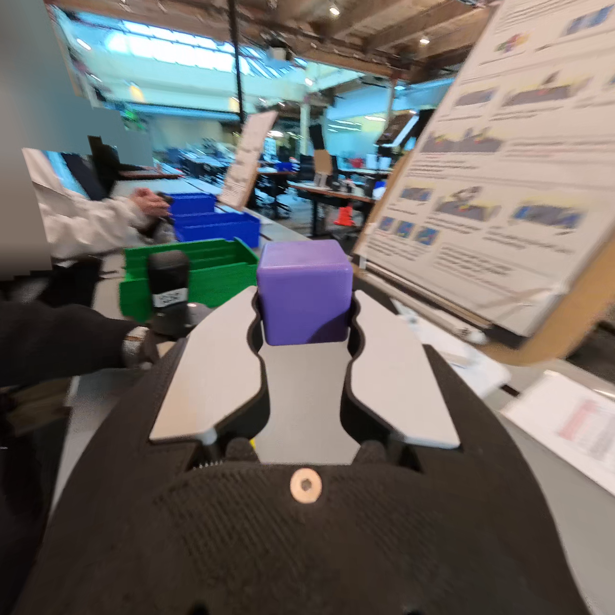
Operator: Please identify which of the purple cube at x=304, y=289 and pixel x=492, y=315 is nearest the camera.
Robot: the purple cube at x=304, y=289
Operator: distance from camera to the leaning poster board at x=482, y=199? I need it in millimeters.
Robot: 326 millimetres
Operator: Of the two, pixel x=97, y=60 and pixel x=237, y=65, which is closest to the camera?
Robot: pixel x=237, y=65
Operator: Could you estimate how far pixel x=466, y=315 is from the camera? I need it in millimeters.
Robot: 316 millimetres
Operator: is the camera less than 8000 millimetres away from pixel x=243, y=5
Return a boolean.
Robot: true
